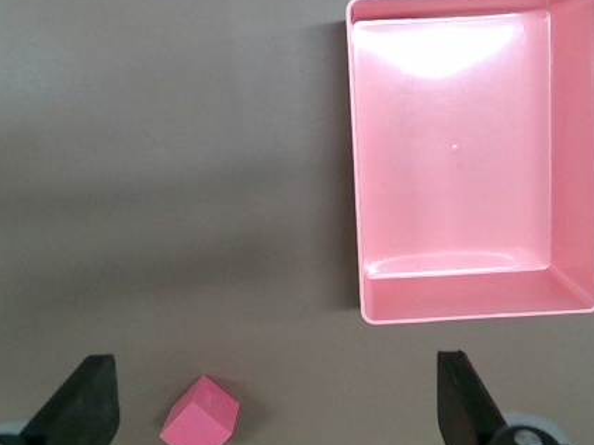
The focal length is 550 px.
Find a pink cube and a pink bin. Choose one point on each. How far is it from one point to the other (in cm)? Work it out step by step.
Pink cube: pixel (200, 426), depth ≈ 60.7 cm
Pink bin: pixel (476, 86), depth ≈ 60.8 cm
Gap in the image plane ≈ 49.2 cm
Depth gap = 60.8 - 60.7 = 0.1 cm
Straight-line distance = sqrt(gap in the image plane^2 + depth gap^2) = sqrt(49.2^2 + 0.1^2) = 49.2 cm
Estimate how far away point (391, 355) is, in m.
0.659
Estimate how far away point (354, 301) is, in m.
0.650
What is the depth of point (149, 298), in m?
0.655
